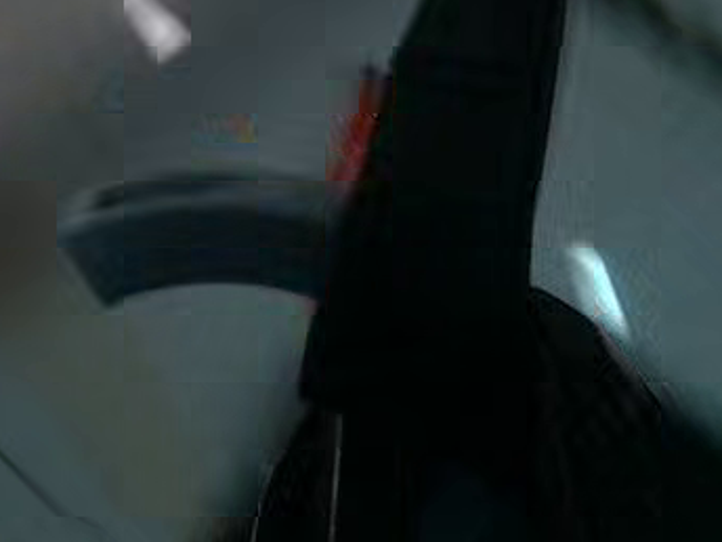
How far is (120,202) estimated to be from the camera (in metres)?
0.109

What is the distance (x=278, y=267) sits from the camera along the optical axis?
4.37 inches

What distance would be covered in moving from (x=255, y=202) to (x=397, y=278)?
0.025m

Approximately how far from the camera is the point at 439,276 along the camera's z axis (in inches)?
3.59

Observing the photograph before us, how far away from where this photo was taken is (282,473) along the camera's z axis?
0.087 meters

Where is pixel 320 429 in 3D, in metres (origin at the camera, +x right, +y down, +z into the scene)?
(-0.004, 0.016, 0.088)

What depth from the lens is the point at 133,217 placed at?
0.109 m

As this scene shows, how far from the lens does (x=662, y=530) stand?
2.91 inches

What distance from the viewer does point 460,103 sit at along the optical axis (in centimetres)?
9.7

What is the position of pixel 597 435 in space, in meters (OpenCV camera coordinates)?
(0.022, 0.015, 0.081)

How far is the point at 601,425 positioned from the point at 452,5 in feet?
0.171

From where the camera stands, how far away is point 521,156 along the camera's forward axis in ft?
0.314

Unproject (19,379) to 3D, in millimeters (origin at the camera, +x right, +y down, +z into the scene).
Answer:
(-351, 110, 901)

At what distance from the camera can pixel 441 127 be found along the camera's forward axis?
0.314 ft
